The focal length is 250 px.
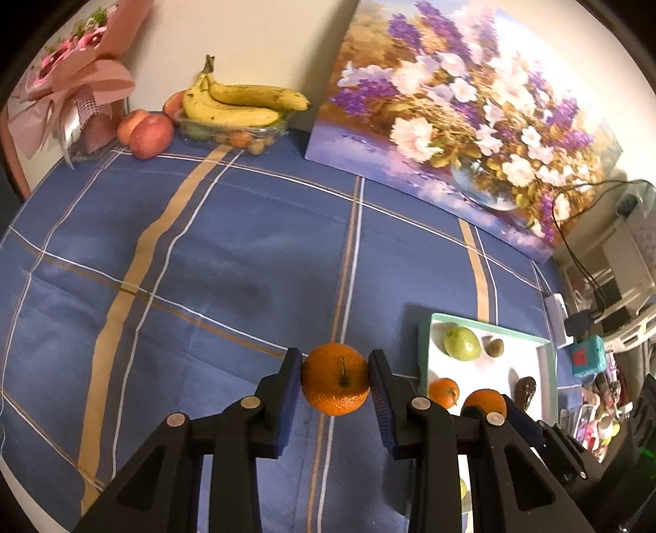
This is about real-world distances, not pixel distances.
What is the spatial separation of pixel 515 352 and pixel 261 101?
0.546 m

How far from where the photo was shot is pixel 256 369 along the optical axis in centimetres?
21.1

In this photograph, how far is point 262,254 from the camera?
26.3 centimetres

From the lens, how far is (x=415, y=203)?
387 mm

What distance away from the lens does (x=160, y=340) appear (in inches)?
7.57

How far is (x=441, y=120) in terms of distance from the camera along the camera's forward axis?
28.8 cm

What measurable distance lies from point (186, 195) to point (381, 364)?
12.07 inches

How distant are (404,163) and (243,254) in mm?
281

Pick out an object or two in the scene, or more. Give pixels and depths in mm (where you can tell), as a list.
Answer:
- pink wrapped bouquet [74,86]
- tray [484,326]: 277 mm
- flower painting [472,110]: 264 mm

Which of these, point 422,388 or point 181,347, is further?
point 422,388

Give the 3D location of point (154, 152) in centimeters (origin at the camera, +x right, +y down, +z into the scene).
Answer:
(-27.5, -21.1, 27.7)

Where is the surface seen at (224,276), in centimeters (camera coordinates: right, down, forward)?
(-10.9, -1.2, 24.0)

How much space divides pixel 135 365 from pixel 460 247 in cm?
45.7

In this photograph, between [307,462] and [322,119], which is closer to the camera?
[307,462]

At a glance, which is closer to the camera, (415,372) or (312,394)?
(312,394)

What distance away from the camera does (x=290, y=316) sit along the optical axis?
0.796ft

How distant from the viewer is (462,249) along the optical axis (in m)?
0.364

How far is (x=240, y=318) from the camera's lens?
0.744 feet
